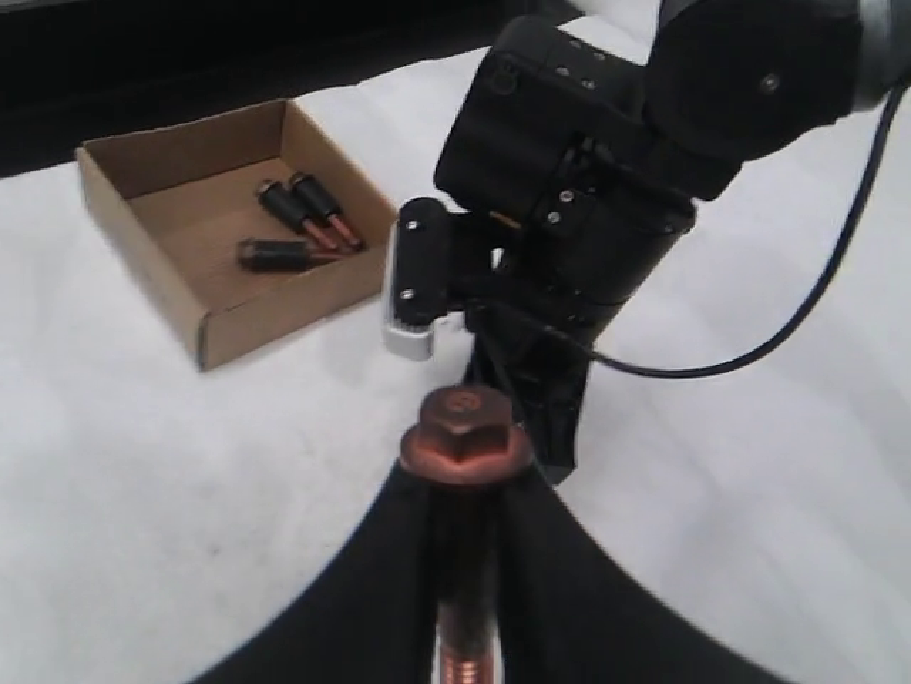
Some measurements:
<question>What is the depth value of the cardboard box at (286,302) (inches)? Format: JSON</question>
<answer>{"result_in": 16.7}</answer>
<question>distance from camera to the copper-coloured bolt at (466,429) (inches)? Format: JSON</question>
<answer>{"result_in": 4.0}</answer>
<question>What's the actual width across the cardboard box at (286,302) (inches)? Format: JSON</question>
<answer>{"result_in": 6.4}</answer>
